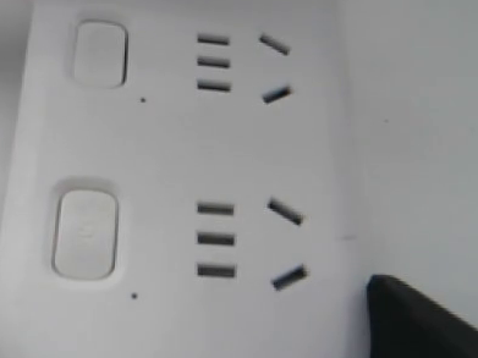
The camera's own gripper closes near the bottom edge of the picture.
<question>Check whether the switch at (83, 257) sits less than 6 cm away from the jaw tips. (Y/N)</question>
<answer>Y.</answer>
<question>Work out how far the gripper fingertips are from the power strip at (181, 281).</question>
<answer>0.023 m.</answer>
